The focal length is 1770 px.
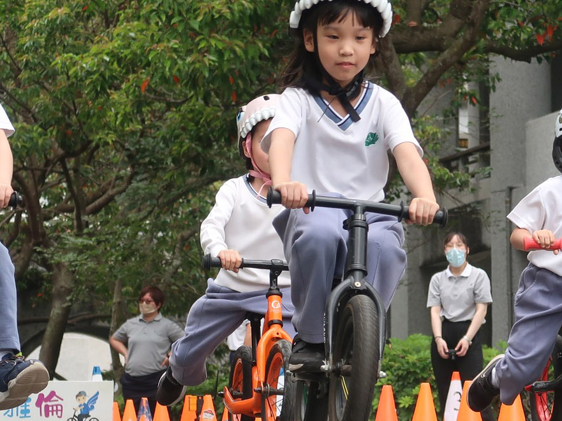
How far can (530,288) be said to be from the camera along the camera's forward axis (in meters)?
8.95

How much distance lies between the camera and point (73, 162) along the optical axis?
30679 mm

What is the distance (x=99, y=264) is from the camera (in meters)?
27.2

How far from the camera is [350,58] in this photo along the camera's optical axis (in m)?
7.72

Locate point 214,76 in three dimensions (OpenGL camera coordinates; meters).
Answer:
(-0.64, 1.28, -16.85)

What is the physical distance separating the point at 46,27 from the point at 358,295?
17494mm

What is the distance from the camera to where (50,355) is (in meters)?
29.6

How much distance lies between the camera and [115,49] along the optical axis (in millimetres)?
17630

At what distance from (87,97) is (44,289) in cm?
2069

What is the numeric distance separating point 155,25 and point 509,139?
47.3 ft

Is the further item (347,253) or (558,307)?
(558,307)

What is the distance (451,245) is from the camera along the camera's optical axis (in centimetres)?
1531

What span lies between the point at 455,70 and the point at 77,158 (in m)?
9.54

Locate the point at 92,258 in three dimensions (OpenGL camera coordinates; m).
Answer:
(-2.90, -0.74, -27.28)

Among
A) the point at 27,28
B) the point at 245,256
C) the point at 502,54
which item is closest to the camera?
the point at 245,256

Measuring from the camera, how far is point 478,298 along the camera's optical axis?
49.3ft

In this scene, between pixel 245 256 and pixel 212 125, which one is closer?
pixel 245 256

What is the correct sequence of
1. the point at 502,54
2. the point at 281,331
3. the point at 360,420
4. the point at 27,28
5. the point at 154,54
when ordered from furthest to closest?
the point at 27,28, the point at 502,54, the point at 154,54, the point at 281,331, the point at 360,420

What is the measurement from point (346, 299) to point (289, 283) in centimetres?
203

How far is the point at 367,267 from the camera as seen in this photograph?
754 cm

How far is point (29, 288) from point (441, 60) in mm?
31087

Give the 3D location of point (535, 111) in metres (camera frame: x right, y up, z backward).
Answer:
(4.42, 1.73, -30.72)

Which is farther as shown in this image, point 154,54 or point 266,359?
point 154,54
